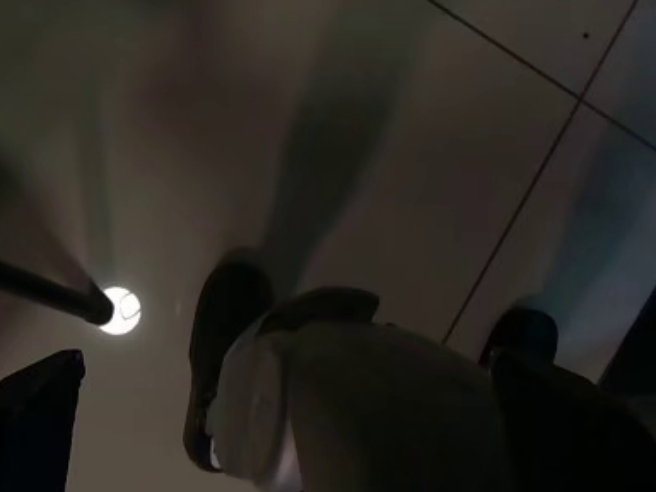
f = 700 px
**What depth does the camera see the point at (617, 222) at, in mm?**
718mm

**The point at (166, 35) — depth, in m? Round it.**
0.59m

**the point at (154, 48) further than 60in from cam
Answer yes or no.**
No

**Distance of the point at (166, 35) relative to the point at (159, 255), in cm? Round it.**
19cm

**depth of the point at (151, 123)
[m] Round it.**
0.59m

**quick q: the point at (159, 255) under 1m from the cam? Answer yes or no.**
Yes

